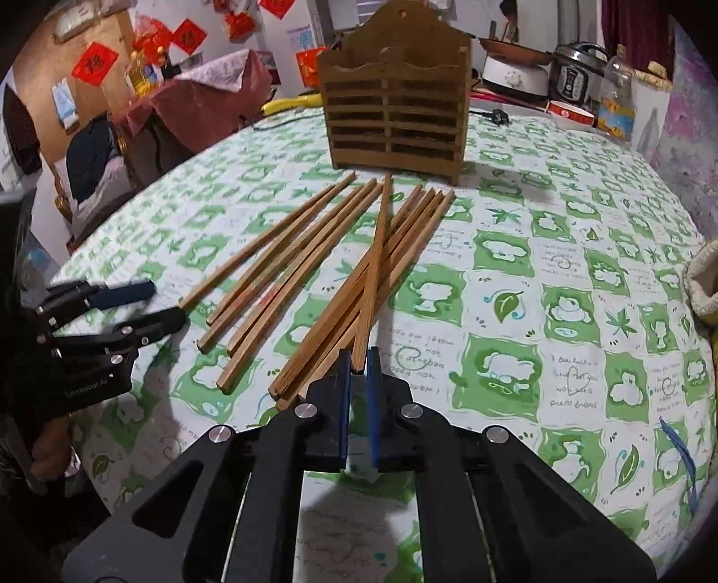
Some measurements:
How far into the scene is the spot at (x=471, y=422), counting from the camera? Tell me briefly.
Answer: Along the camera's viewing axis, the spot at (x=471, y=422) is 0.106 m out.
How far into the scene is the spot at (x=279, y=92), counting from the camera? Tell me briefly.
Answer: Along the camera's viewing axis, the spot at (x=279, y=92) is 2.205 m out.
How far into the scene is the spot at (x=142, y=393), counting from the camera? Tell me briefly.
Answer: Along the camera's viewing axis, the spot at (x=142, y=393) is 0.122 m out.
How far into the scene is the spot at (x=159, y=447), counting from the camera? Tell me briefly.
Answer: Along the camera's viewing axis, the spot at (x=159, y=447) is 0.099 m out.
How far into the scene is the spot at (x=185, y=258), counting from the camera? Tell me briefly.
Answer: Along the camera's viewing axis, the spot at (x=185, y=258) is 0.209 m out.
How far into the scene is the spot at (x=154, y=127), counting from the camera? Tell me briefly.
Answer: Along the camera's viewing axis, the spot at (x=154, y=127) is 1.356 m out.
